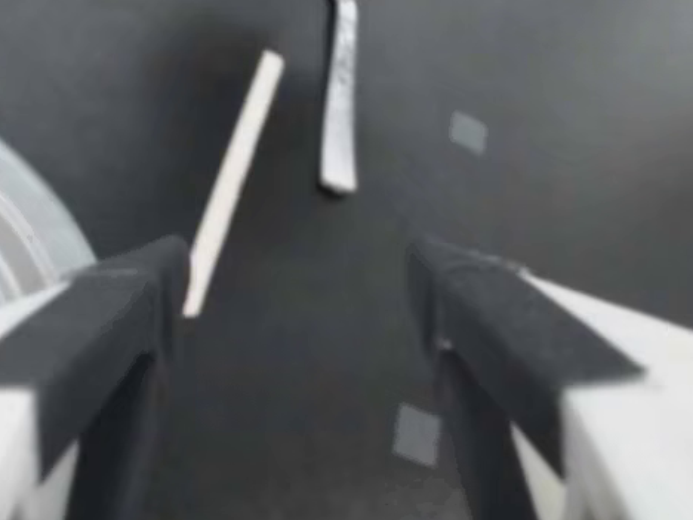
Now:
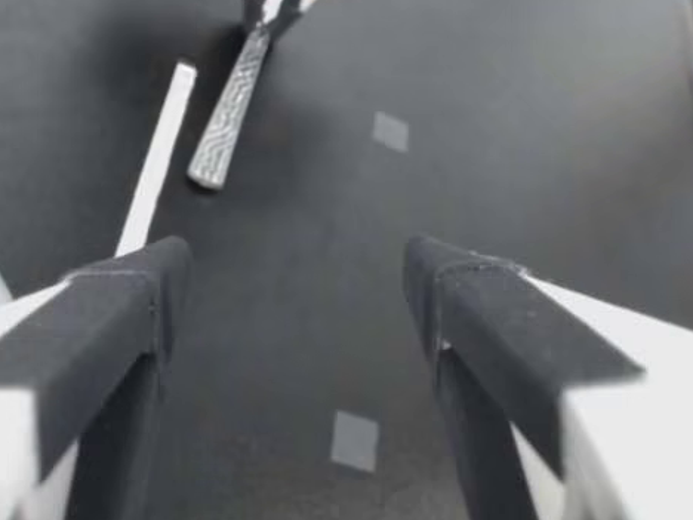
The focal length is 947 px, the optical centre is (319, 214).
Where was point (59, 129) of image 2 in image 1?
[150, 111]
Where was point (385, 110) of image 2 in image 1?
[464, 110]
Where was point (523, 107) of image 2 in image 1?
[600, 114]
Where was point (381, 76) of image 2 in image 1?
[461, 75]
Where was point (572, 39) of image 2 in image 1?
[653, 48]
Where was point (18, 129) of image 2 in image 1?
[111, 109]
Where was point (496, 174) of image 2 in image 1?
[570, 180]
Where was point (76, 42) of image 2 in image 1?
[169, 26]
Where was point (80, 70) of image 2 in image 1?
[172, 54]
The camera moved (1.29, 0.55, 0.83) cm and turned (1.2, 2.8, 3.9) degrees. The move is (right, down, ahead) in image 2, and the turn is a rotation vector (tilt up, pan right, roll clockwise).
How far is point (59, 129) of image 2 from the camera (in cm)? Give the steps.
Match in image 1: (150, 111)
Lens distortion: small
Without the rotation = (150, 111) rotated by (-1.2, -2.8, -3.9) degrees = (96, 143)
Disparity in x = 96 - 59 = 37 px
Pixels from centre = 96 - 319 = -223 px
Depth = (focal length × move right - pixels from centre × move ahead) / disparity = (947 × 1.29 - (-223) × 0.83) / 37 = (1221.63 - (-185.09)) / 37 = 1406.72 / 37 = 38.0 cm
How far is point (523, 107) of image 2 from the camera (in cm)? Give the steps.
Match in image 1: (600, 114)
Lens distortion: small
Without the rotation = (600, 114) rotated by (-1.2, -2.8, -3.9) degrees = (543, 118)
Disparity in x = 543 - 523 = 20 px
Pixels from centre = 543 - 319 = 224 px
Depth = (focal length × move right - pixels from centre × move ahead) / disparity = (947 × 1.29 - 224 × 0.83) / 20 = (1221.63 - 185.92) / 20 = 1035.71 / 20 = 51.8 cm
